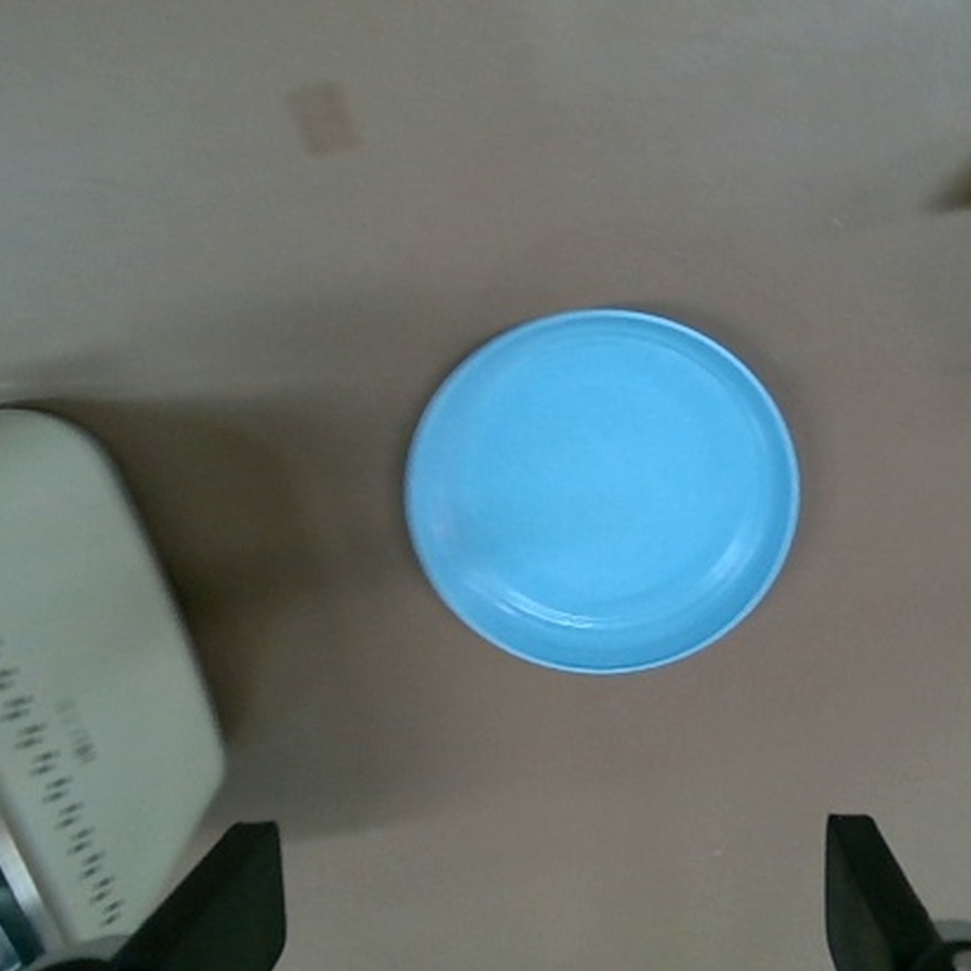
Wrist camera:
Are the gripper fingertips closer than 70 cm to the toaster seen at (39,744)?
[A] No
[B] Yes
[B] Yes
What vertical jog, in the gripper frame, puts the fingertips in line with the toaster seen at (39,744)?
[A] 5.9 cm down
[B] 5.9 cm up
[A] 5.9 cm down
